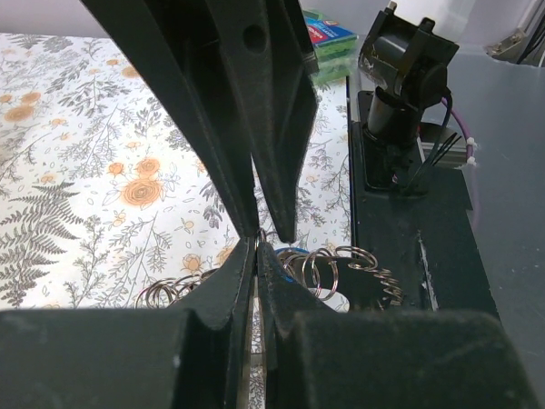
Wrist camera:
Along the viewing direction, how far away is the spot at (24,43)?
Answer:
64.0 centimetres.
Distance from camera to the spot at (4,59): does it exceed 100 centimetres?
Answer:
No.
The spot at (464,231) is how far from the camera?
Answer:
37.2 centimetres.
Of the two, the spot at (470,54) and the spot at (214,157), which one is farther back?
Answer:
The spot at (470,54).
